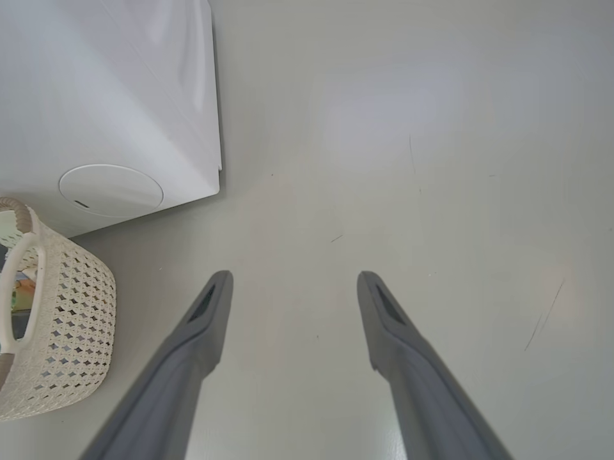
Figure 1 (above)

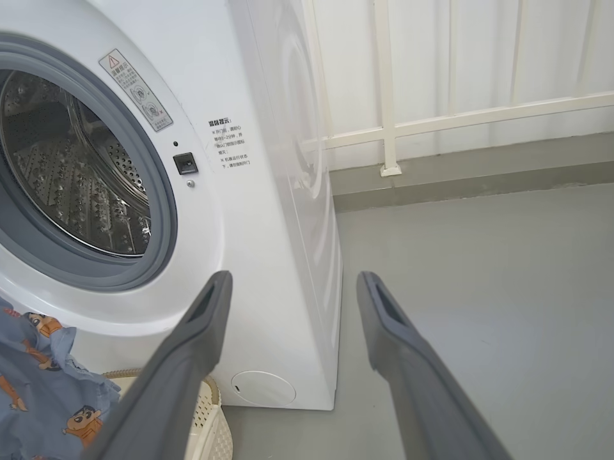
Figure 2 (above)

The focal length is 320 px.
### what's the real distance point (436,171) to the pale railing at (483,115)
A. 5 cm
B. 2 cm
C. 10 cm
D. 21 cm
D.

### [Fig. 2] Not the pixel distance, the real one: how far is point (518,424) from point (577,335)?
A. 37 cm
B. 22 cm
B.

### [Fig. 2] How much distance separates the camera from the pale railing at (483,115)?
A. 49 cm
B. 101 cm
B.

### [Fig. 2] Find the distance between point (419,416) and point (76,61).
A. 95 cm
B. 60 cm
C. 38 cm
C.

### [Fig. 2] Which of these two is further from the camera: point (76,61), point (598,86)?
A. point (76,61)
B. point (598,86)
B.

